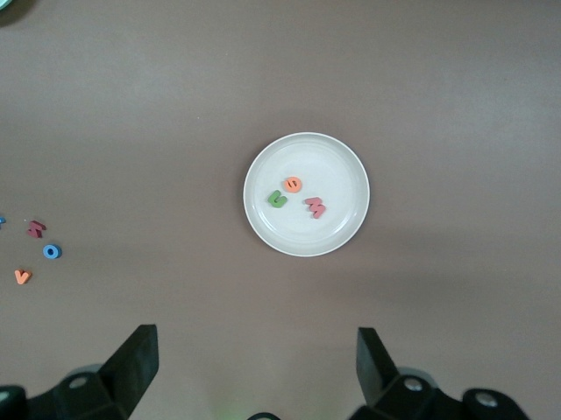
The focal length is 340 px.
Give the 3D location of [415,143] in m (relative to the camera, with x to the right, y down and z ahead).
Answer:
(0.210, -0.109, 0.538)

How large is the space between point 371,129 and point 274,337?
0.39 meters

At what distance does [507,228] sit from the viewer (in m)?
0.56

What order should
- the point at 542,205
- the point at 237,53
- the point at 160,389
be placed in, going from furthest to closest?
the point at 160,389, the point at 542,205, the point at 237,53

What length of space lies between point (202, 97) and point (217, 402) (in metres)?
0.55

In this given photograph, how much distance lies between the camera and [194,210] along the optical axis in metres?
0.56

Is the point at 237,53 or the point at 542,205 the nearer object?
the point at 237,53

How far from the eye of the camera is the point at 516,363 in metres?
0.61

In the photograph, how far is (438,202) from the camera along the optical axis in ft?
1.82

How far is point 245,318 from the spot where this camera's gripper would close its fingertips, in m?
0.46

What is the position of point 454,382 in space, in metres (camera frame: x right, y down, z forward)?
(0.315, 0.315, 0.616)

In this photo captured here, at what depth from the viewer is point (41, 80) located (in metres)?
0.52

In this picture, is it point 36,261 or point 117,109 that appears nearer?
point 117,109

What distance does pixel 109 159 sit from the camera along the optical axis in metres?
0.55

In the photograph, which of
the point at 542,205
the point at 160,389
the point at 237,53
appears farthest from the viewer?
the point at 160,389

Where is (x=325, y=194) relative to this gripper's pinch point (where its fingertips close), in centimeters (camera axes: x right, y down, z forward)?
(8.0, -8.7, 38.3)

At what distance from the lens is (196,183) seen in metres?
0.55

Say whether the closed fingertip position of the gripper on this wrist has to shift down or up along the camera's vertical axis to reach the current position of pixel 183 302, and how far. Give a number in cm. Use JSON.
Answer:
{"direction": "down", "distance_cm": 10.0}

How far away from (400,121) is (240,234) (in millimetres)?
314

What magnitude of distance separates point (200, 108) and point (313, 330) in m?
0.42

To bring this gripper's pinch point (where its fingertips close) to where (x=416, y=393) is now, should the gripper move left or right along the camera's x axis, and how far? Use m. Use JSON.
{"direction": "right", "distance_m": 0.051}

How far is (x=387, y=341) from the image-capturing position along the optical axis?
0.60 m

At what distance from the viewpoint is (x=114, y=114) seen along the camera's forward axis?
0.53 metres

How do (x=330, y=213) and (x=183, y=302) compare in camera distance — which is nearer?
(x=330, y=213)

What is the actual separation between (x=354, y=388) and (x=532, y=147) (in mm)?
514

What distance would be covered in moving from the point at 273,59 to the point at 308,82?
2.49 inches

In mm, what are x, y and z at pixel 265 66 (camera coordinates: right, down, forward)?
(-27, -221, 517)
